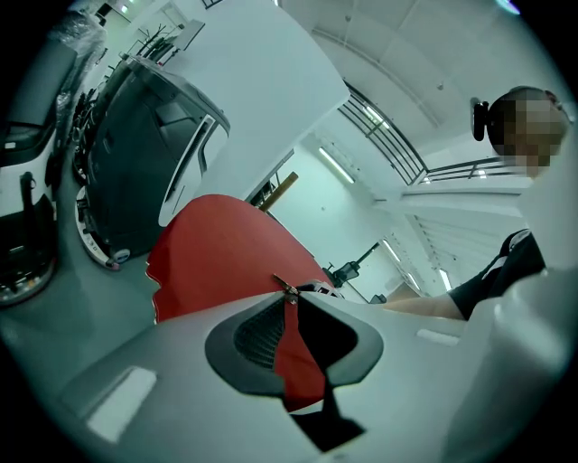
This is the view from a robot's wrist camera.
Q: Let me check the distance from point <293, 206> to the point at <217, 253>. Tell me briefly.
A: Roughly 3.35 metres.
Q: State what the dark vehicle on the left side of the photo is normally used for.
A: Transporting people by road
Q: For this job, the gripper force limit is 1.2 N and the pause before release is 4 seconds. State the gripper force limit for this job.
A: The gripper force limit is 1.2 N.
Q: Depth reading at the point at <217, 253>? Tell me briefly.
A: Around 0.35 metres.
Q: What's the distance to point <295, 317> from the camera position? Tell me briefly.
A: Looks like 0.38 metres.
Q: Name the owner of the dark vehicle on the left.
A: Can't tell from the photo
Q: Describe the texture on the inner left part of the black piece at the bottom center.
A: Parallel ridges
